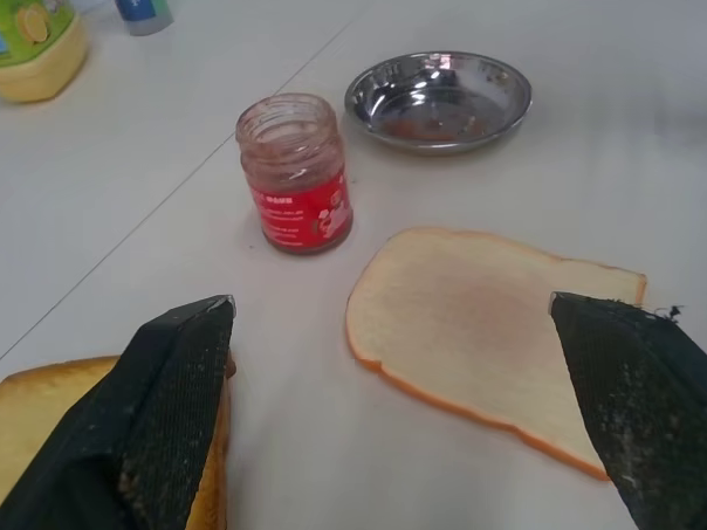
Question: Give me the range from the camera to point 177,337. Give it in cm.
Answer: 7.4 cm

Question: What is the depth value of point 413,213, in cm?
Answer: 29.5 cm

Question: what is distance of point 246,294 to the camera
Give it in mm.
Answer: 263 mm

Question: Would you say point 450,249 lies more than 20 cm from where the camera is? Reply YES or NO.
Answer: YES

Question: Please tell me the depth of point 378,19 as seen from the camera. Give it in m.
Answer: 0.524 m

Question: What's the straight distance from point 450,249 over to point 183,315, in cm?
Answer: 19.5 cm

